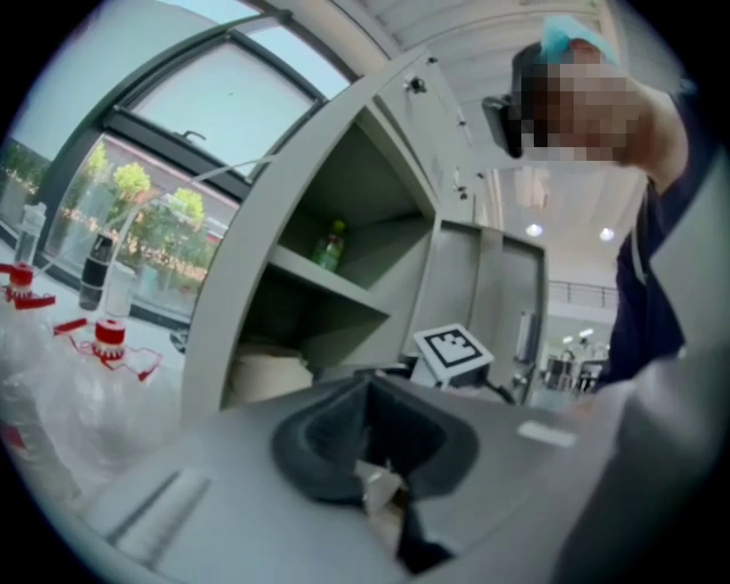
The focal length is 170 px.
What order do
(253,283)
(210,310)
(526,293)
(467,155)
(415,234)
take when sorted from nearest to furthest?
(210,310) < (253,283) < (526,293) < (415,234) < (467,155)

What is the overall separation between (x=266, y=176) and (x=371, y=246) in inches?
13.92

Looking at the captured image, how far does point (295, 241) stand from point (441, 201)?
42.3cm

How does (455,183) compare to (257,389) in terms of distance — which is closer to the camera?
(257,389)

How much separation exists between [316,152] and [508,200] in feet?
18.751

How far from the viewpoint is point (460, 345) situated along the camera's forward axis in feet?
0.523

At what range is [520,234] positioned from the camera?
4.216 m

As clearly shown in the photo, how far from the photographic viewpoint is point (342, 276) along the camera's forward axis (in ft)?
1.554

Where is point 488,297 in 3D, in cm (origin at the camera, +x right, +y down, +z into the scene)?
(21.2, 0.9, 25.9)

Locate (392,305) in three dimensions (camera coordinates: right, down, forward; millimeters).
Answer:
(54, 26, 339)

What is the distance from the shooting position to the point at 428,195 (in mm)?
285

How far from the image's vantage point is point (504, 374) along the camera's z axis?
0.763ft

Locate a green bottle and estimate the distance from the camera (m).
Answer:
[331, 243], 0.408 m

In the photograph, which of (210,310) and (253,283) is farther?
(253,283)

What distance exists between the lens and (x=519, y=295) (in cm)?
25.7

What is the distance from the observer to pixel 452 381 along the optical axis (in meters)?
0.134

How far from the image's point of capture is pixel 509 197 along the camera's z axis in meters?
3.447

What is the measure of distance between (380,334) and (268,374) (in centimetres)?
21.0
